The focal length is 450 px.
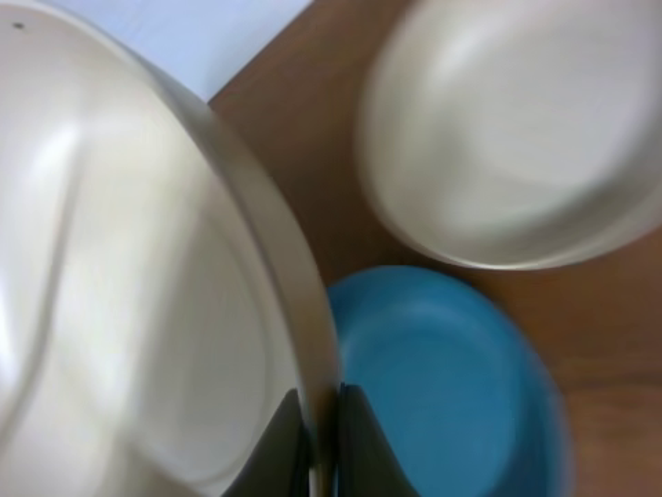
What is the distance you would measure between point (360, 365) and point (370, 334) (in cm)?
2.7

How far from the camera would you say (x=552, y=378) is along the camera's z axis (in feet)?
0.875

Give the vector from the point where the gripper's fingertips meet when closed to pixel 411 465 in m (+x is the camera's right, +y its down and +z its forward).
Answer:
(0.060, 0.117, 0.219)

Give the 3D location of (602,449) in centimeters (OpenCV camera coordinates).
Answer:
(14.7, 10.9, 24.7)

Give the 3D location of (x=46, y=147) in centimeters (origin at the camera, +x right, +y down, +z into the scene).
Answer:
(-11.0, -3.9, 16.7)

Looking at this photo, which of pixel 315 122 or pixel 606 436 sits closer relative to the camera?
pixel 606 436

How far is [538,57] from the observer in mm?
299

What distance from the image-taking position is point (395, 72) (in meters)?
0.341

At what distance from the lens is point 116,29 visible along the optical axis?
0.440m

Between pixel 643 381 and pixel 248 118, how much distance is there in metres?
0.423

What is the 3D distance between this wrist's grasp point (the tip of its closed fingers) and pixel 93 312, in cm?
13.1

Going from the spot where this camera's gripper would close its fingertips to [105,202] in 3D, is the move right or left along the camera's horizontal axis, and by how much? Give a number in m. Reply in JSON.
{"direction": "left", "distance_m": 0.083}

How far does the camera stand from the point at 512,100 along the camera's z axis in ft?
1.003

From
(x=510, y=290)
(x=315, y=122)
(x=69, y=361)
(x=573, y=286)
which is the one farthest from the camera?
(x=315, y=122)

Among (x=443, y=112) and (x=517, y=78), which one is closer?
(x=517, y=78)

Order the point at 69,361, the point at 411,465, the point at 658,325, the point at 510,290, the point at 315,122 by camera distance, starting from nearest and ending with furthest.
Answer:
the point at 69,361, the point at 658,325, the point at 510,290, the point at 411,465, the point at 315,122

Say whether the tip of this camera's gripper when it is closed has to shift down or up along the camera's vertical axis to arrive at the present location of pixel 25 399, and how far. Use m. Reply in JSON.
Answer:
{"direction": "down", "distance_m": 0.032}

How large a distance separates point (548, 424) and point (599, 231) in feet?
0.376

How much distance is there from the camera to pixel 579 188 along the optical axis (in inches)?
10.73

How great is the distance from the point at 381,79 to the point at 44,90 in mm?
264

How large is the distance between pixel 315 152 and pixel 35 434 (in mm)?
310

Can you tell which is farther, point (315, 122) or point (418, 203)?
point (315, 122)

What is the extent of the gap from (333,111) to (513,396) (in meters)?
0.280

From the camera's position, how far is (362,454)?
0.065m

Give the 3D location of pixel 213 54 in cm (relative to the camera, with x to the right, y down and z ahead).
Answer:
(-13.3, -21.8, 49.6)

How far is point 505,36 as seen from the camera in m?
0.308

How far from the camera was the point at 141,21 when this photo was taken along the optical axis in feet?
1.436
